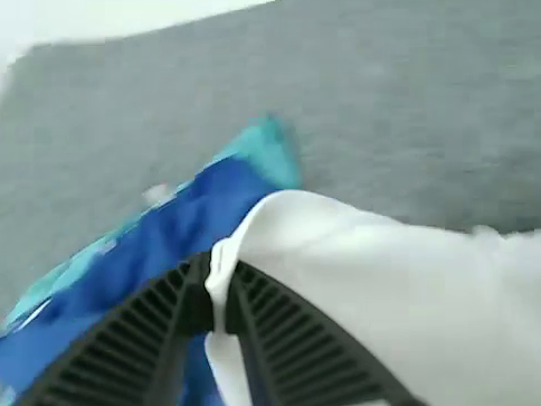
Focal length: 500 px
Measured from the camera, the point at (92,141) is 51.2 cm away.
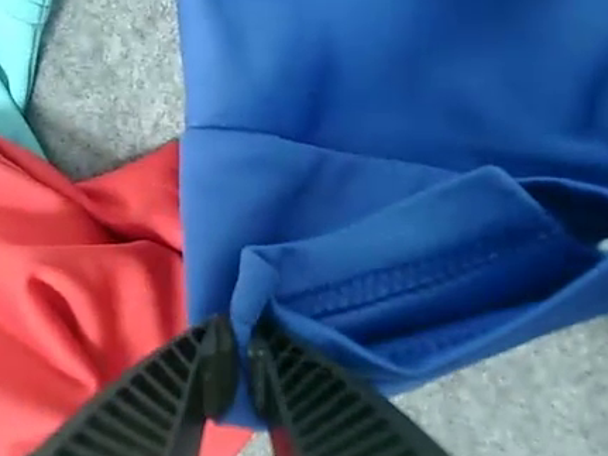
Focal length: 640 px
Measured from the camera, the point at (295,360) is 11.8 cm away.
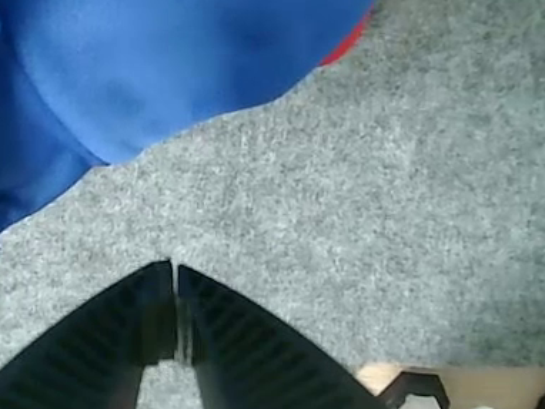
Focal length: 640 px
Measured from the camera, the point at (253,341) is 10.8 cm away.
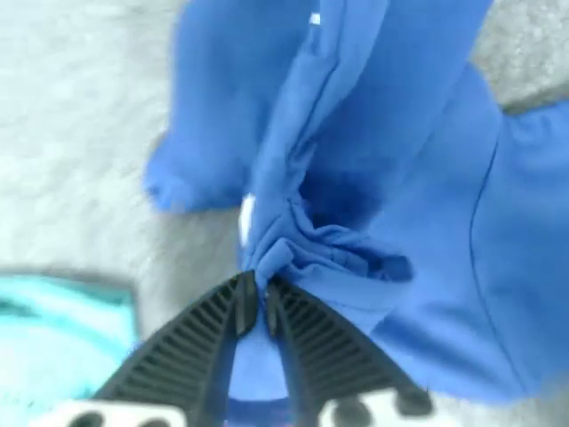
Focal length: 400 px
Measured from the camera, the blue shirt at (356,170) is 17.5 cm away.
